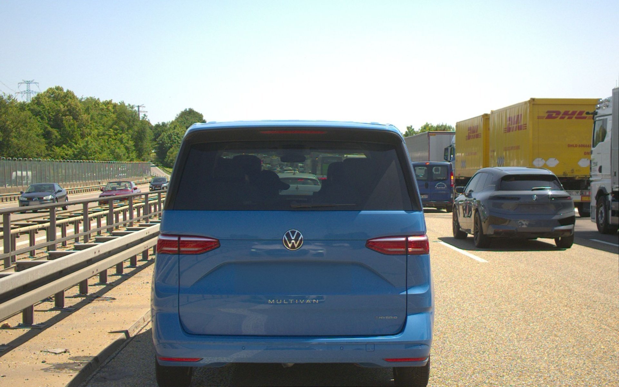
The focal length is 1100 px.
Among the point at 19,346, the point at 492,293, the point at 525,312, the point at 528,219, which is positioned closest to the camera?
the point at 19,346

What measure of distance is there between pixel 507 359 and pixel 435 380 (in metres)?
2.23

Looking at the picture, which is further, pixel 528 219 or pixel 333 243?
pixel 528 219

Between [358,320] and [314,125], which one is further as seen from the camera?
[314,125]

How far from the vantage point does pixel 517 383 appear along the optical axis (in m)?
8.09

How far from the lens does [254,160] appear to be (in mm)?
6938

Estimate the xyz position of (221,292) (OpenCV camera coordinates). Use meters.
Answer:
(-0.53, 0.64, 6.91)

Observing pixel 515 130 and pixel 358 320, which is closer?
pixel 358 320

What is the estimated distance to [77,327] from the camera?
1047cm

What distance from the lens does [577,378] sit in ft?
27.5

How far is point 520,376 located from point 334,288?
7.57ft

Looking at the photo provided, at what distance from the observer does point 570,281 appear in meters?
16.1

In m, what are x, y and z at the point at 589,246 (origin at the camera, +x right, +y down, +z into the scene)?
(6.06, 1.22, 23.76)

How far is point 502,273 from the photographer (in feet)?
56.7

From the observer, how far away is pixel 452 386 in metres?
8.04

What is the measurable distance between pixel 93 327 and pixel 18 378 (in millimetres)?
2690

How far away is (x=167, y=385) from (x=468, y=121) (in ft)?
157

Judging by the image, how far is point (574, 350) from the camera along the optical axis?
9.72 metres

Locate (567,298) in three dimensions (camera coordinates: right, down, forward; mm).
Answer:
(3261, 1354, 13835)

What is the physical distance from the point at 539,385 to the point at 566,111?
100ft

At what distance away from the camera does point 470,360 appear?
29.9ft

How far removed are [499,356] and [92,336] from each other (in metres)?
3.59

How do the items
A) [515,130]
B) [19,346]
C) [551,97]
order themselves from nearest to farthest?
[19,346] → [551,97] → [515,130]
